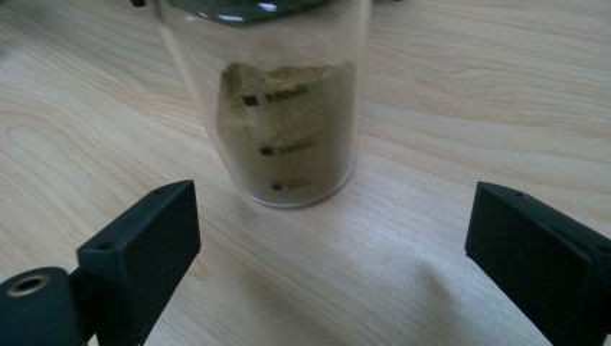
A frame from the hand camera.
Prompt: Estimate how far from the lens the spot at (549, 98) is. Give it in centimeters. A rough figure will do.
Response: 11 centimeters.

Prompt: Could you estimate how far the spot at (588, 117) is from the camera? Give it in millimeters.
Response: 104 millimeters.

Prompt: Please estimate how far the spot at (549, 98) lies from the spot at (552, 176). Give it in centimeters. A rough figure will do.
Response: 3 centimeters.

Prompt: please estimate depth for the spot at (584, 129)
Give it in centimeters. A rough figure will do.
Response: 10 centimeters.

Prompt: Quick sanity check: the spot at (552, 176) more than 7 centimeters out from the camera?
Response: Yes.

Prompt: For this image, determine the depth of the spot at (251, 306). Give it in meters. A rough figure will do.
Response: 0.08 meters.

